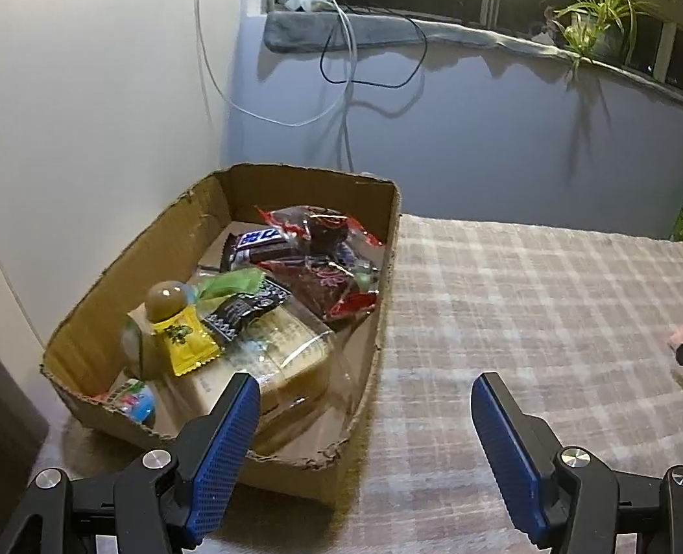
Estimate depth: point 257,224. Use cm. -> 37.8 centimeters.
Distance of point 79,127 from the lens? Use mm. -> About 236 millimeters from the camera.
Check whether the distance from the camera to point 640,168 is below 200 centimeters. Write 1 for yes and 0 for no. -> 1
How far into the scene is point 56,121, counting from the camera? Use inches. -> Depth: 8.2 inches.
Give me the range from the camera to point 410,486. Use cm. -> Approximately 18.7 centimeters.
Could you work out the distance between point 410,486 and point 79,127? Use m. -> 0.325 meters or so.
